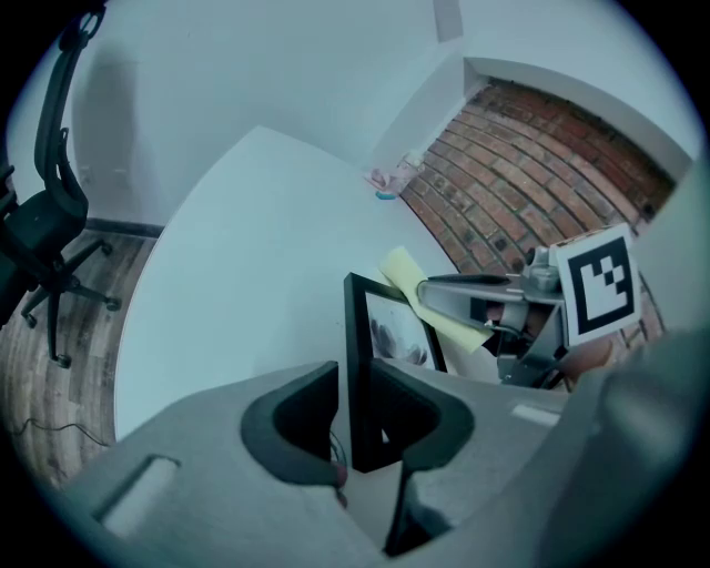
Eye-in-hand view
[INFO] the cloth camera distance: 18.4 centimetres.
